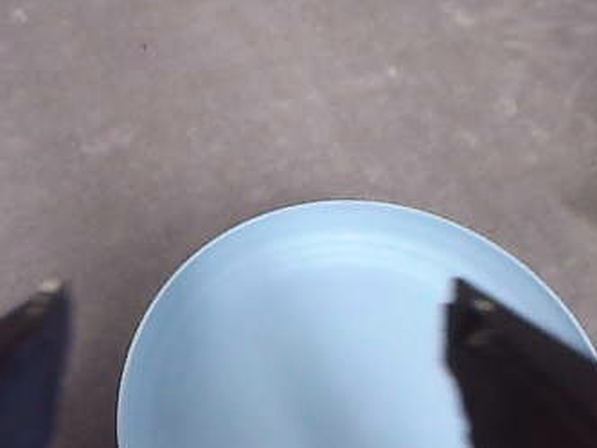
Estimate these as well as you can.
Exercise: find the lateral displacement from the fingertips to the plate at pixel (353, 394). Right by 1.6in.
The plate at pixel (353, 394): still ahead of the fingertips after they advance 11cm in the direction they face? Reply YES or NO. YES.
